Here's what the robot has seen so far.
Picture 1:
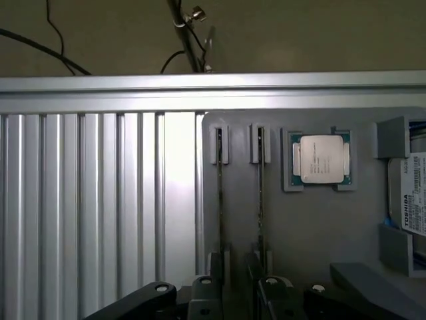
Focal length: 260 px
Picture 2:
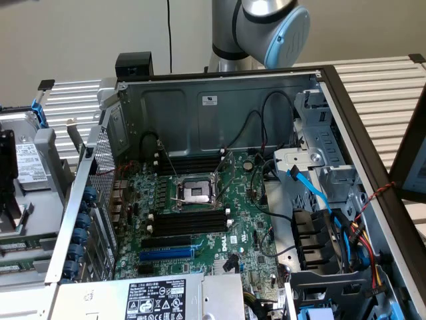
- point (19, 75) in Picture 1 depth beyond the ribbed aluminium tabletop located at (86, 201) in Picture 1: 32.6 inches
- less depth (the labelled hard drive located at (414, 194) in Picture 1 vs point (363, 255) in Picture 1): the labelled hard drive located at (414, 194) in Picture 1
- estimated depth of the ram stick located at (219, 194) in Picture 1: 9.6 inches
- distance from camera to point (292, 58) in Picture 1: 42.0 inches
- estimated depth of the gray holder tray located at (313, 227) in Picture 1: 9.4 inches
